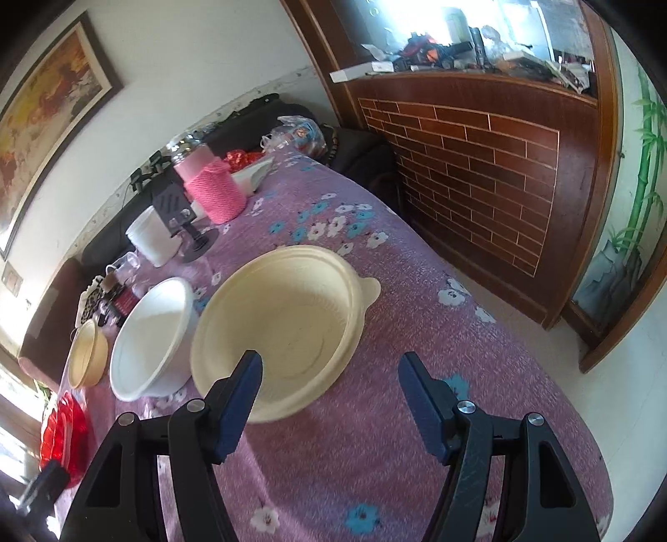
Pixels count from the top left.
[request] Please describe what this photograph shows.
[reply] Two black gripper fingers are positioned over a table with a purple floral cloth, which holds several bowls and assorted household items, in a room with a framed painting and a brick-patterned wooden partition.
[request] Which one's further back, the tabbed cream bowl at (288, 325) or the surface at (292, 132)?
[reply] the surface at (292, 132)
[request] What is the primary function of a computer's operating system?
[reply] It manages the computer's hardware and provides services to the programs that run on it.
